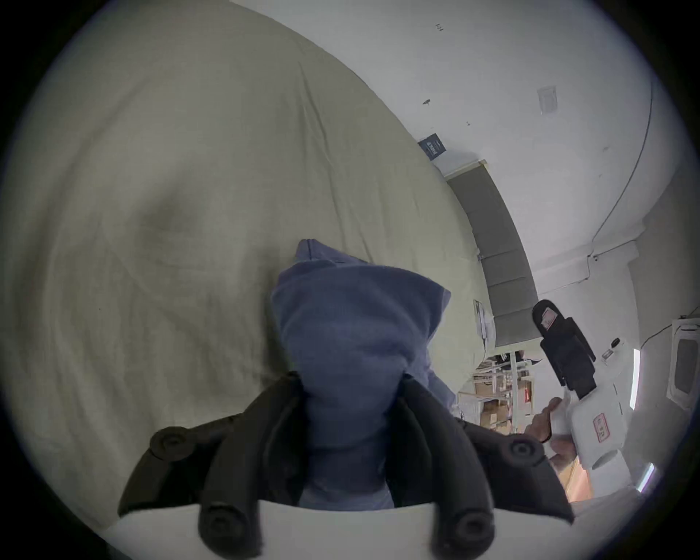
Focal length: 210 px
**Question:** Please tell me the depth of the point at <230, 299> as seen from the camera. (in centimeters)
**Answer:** Around 10.3 centimeters

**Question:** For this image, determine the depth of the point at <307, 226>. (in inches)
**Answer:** Around 6.4 inches

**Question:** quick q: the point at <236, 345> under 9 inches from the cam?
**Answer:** Yes

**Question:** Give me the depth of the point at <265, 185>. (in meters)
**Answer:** Around 0.137 meters

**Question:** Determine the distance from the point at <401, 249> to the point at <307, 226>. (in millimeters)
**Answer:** Around 165 millimeters

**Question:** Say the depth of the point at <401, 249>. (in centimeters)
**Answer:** Around 28.8 centimeters

